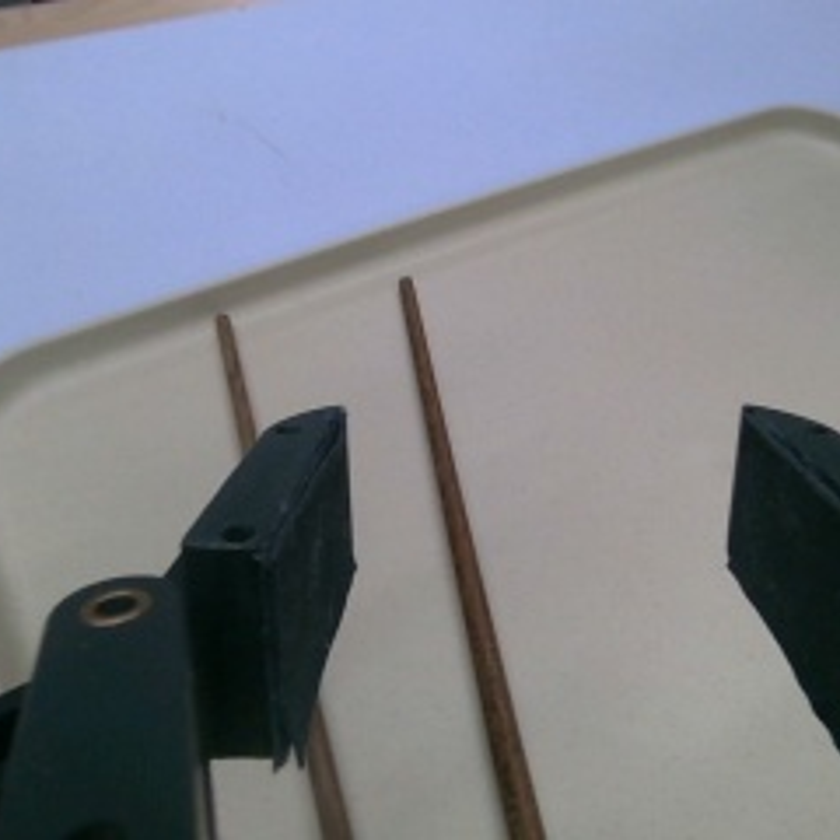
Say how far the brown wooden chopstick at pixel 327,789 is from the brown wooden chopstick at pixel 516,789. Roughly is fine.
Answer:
4 cm
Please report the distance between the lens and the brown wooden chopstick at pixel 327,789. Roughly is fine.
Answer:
16 cm
